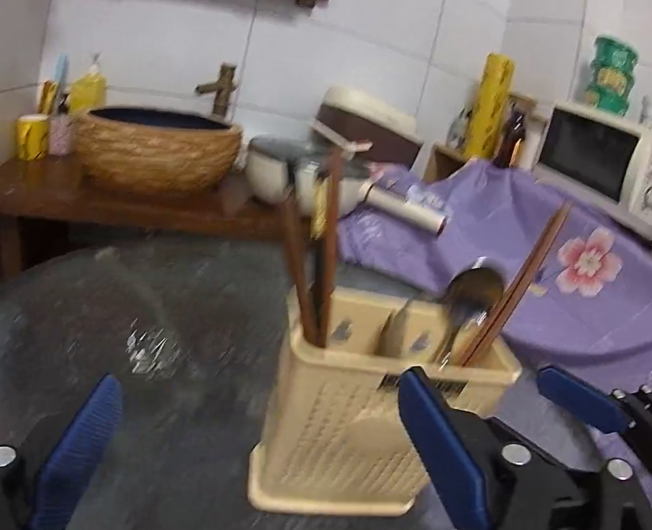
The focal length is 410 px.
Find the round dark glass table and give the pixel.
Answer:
(143, 347)

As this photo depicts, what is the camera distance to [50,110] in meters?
0.850

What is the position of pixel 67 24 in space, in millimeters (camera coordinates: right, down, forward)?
(-690, -685, 811)

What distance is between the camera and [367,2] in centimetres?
106.8

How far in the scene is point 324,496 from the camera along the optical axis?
10.40 inches

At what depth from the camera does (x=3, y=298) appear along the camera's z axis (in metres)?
0.358

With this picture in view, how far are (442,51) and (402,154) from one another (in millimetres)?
488

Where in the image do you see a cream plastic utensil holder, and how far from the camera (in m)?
[367,413], 0.219 m

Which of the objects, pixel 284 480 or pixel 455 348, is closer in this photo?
pixel 284 480

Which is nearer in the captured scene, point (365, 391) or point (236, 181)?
point (365, 391)

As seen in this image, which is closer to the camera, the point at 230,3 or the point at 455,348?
the point at 455,348

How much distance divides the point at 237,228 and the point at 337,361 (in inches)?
23.81

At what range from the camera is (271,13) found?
100.2 cm

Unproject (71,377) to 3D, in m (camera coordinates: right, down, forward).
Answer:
(-0.230, 0.106, 0.308)

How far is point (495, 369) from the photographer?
0.798ft

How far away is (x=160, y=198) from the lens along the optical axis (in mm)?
761

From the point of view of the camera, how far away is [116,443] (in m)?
0.268

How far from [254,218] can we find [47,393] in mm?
561

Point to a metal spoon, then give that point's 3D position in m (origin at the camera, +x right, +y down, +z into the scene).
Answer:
(466, 301), at (0.095, 0.024, 0.258)

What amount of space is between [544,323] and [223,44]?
3.518 ft
